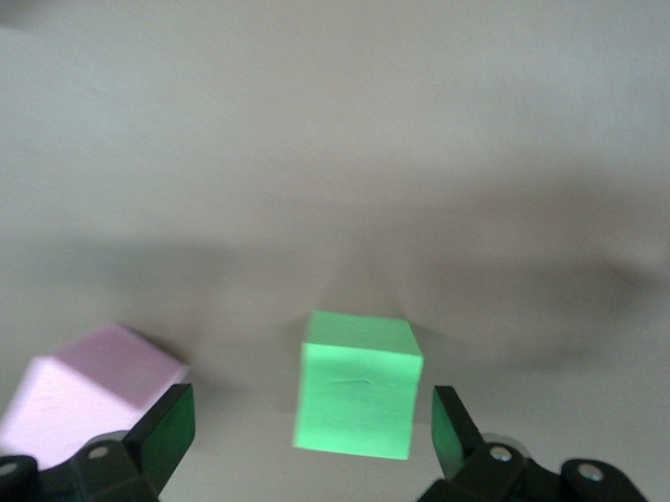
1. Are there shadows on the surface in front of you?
Yes, there are.
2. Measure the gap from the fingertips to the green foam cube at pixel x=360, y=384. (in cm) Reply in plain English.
The gap is 5.1 centimetres.
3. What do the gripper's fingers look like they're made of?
They look like black plastic or metal, with metal screws.
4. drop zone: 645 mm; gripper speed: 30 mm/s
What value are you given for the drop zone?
645 mm
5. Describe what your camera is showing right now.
Two blocks, one green and one pinkish-purple, sit on a plain grey surface near two dark gripper fingers.
